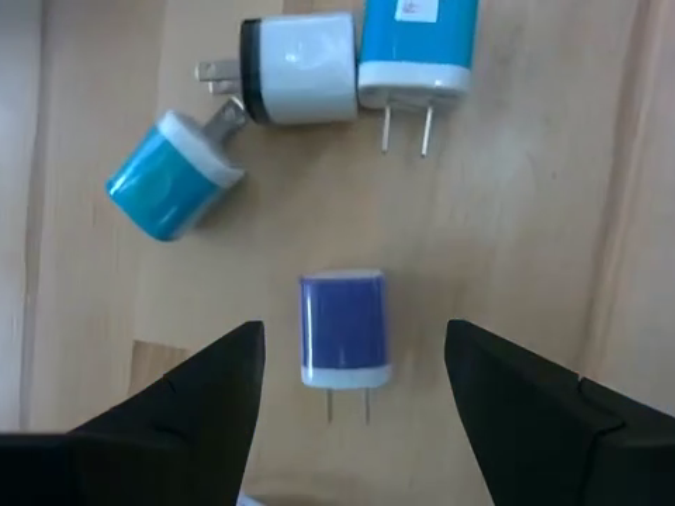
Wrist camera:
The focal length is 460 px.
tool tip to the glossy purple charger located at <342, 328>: 26 millimeters
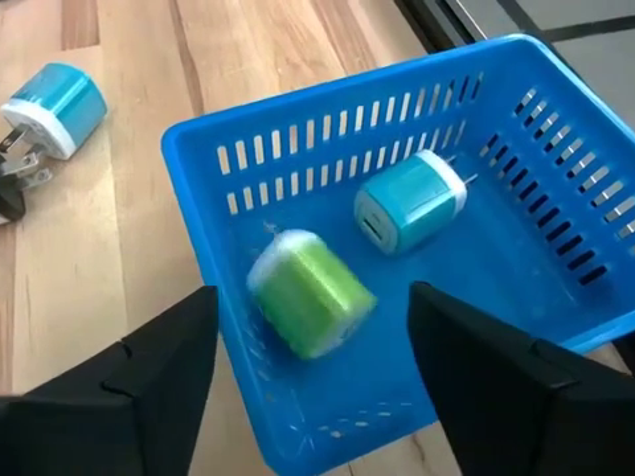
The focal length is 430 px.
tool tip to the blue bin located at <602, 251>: 120 millimeters
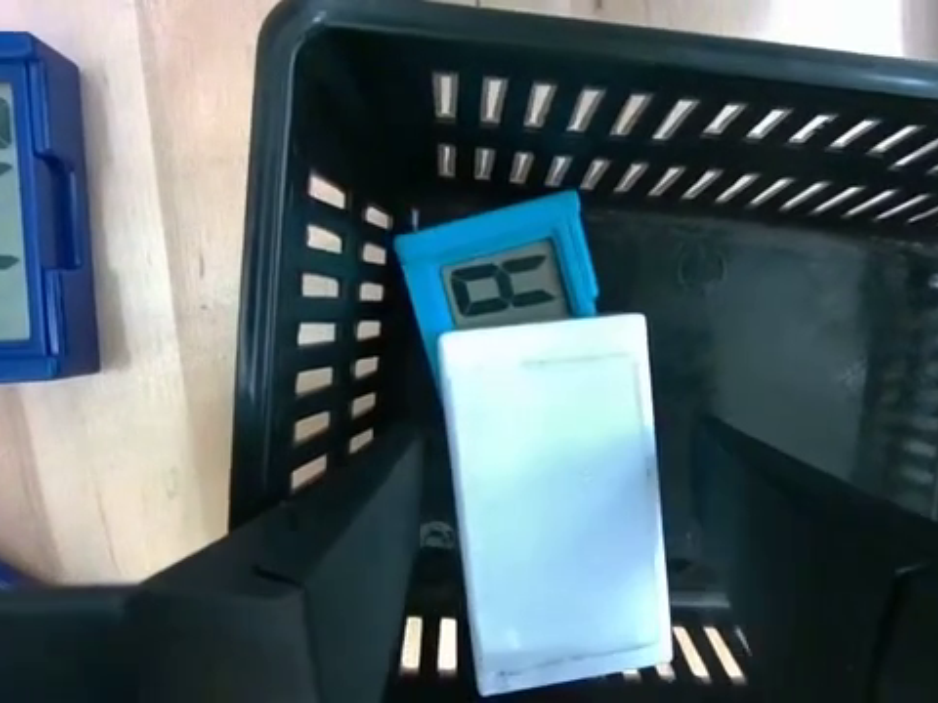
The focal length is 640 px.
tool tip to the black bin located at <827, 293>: 72 millimeters
